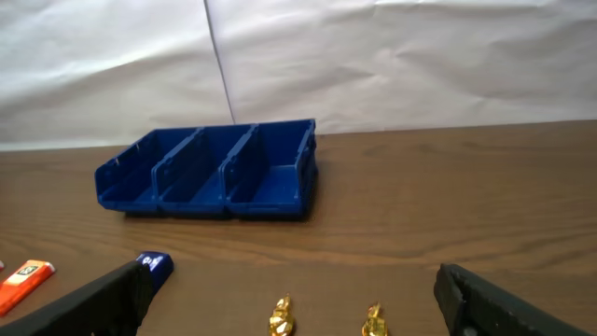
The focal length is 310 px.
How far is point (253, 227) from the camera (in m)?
0.400
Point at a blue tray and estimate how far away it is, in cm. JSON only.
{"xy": [237, 169], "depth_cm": 41.4}
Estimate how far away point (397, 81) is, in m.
0.548
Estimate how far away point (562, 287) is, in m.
0.266
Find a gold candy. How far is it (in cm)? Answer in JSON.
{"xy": [281, 320], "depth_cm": 26.7}
